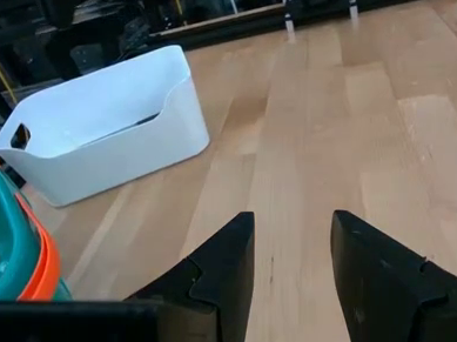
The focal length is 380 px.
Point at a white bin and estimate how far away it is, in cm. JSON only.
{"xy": [99, 143], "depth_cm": 35.3}
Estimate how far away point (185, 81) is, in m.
0.359
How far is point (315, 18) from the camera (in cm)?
63.9
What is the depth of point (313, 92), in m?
0.447
